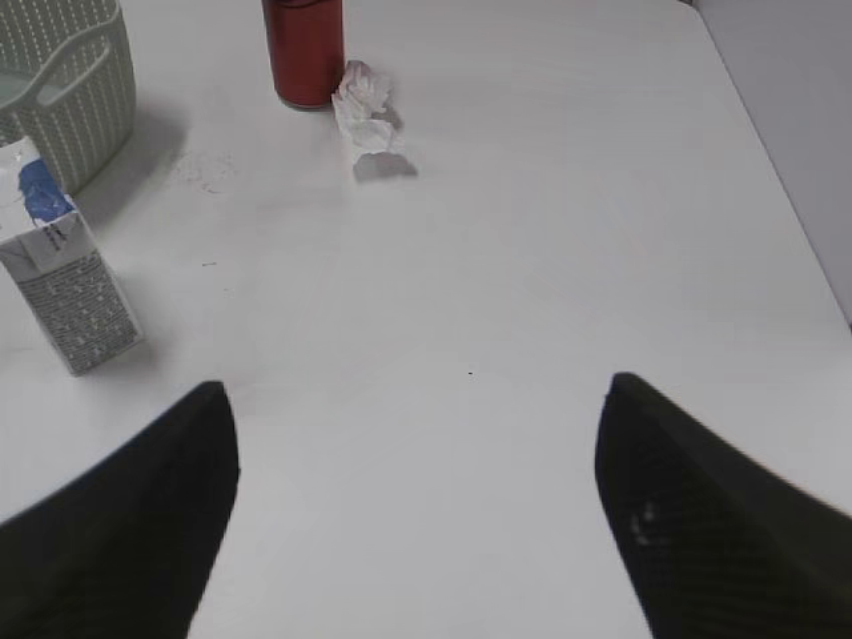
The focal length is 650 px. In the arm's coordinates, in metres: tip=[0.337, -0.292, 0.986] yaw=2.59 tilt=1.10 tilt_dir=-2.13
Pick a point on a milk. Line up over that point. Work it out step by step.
Milk: pixel (60, 273)
Where the gripper would land: below the picture
Gap right in the picture ≈ -0.158 m
Gap up in the picture ≈ 0.141 m
Picture right, in the arm's axes = (cos(yaw), sin(yaw)) = (cos(2.59), sin(2.59)) = (-0.852, 0.524)
Picture up, in the arm's axes = (-sin(yaw), cos(yaw)) = (-0.524, -0.852)
Move = gap right * picture right + gap up * picture up = -0.158 * (-0.852, 0.524) + 0.141 * (-0.524, -0.852) = (0.061, -0.203) m
New position = tip + move = (0.337, -0.292) + (0.061, -0.203) = (0.398, -0.495) m
Distance to move = sqrt(0.061^2 + (-0.203)^2) = 0.212 m
Lined up already (within 0.02 m)? 0.212 >= 0.02, so no
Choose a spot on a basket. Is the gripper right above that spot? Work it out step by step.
Basket: pixel (65, 81)
Where the gripper would land: below the picture
Gap right in the picture ≈ -0.197 m
Gap up in the picture ≈ 0.280 m
Picture right, in the arm's axes = (cos(yaw), sin(yaw)) = (cos(2.59), sin(2.59)) = (-0.852, 0.524)
Picture up, in the arm's axes = (-sin(yaw), cos(yaw)) = (-0.524, -0.852)
Move = gap right * picture right + gap up * picture up = -0.197 * (-0.852, 0.524) + 0.280 * (-0.524, -0.852) = (0.021, -0.342) m
New position = tip + move = (0.337, -0.292) + (0.021, -0.342) = (0.358, -0.634) m
Distance to move = sqrt(0.021^2 + (-0.342)^2) = 0.343 m
Lined up (within 0.02 m)? 0.343 >= 0.02, so no
